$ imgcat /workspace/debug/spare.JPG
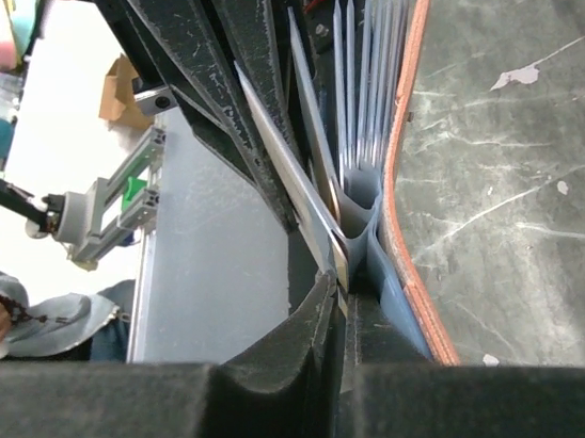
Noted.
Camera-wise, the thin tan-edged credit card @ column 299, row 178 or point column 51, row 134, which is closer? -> the thin tan-edged credit card @ column 299, row 178
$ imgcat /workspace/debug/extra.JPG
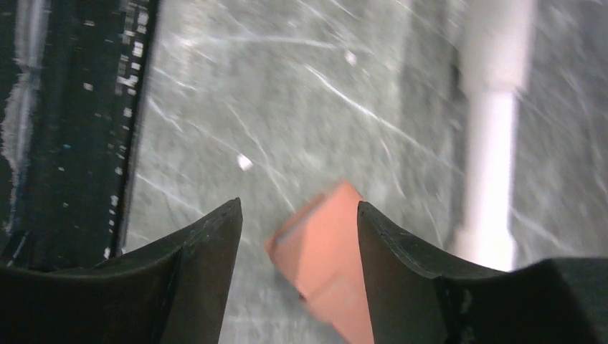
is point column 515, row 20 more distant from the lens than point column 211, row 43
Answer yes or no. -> no
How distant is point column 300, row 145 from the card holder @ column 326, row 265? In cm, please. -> 8.5 cm
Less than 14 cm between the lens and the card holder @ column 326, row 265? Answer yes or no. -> no
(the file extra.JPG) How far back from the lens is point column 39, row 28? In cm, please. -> 19.9 cm
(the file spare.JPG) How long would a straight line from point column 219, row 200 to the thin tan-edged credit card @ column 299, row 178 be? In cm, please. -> 47.4 cm
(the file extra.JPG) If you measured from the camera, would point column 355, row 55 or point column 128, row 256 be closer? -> point column 128, row 256
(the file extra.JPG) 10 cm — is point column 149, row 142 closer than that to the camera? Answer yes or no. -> no
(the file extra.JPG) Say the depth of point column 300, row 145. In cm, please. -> 22.5 cm
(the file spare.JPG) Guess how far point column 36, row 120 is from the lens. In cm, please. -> 272.8 cm
